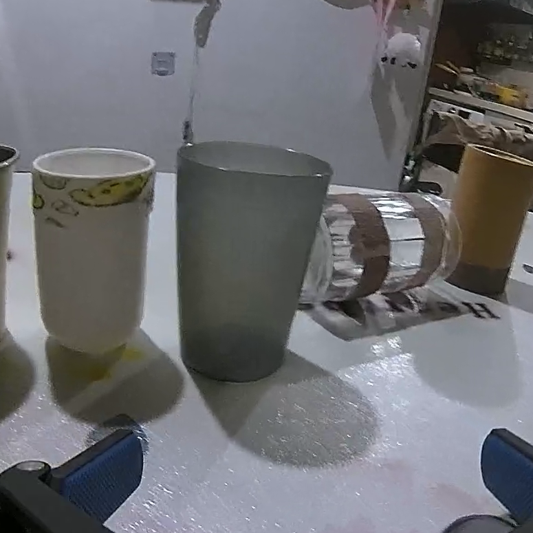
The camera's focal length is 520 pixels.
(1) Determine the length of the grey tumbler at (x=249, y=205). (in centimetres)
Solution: 13 centimetres
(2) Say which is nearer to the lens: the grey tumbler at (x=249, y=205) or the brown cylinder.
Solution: the grey tumbler
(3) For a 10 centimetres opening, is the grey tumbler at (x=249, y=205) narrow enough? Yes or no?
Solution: yes
